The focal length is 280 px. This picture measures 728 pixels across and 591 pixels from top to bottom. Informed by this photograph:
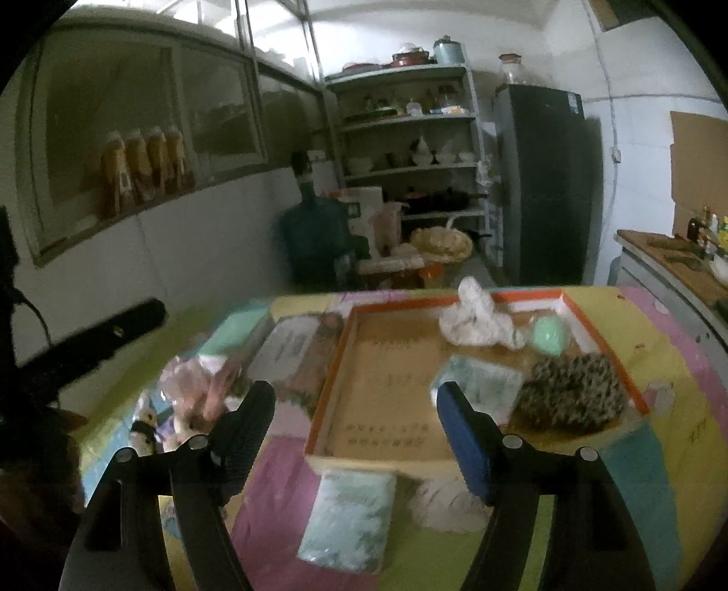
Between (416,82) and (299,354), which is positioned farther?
(416,82)

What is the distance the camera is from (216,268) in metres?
0.69

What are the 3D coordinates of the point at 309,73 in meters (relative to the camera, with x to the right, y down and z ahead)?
(-0.355, -1.687, 1.446)

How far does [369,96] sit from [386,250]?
4.405 feet

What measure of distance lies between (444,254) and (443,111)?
1189 mm

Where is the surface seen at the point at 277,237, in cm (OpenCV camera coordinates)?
(-31.1, -27.9, 101.6)

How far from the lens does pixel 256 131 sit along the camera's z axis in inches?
39.55

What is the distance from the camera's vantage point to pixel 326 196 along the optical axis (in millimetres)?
1233

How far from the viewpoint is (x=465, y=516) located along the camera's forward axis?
14.9 centimetres

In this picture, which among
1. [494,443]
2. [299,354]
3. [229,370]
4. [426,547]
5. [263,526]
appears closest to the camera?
[494,443]

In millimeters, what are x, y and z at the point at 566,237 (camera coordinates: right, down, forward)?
(1443, -513, 1517)

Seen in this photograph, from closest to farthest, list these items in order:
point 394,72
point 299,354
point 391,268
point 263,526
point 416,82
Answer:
1. point 263,526
2. point 299,354
3. point 391,268
4. point 394,72
5. point 416,82

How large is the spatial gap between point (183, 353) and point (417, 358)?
38.4 centimetres

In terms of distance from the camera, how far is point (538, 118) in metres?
1.13

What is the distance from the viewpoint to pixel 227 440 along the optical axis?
0.243ft

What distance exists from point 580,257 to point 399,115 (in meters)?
1.64

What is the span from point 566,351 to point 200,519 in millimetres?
347

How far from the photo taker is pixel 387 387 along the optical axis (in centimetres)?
27.6

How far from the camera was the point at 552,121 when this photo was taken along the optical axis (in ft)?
3.64

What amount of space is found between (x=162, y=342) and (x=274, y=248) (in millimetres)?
605

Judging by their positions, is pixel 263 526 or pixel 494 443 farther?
pixel 263 526

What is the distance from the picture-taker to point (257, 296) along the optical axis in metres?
0.88

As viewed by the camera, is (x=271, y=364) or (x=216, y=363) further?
(x=216, y=363)
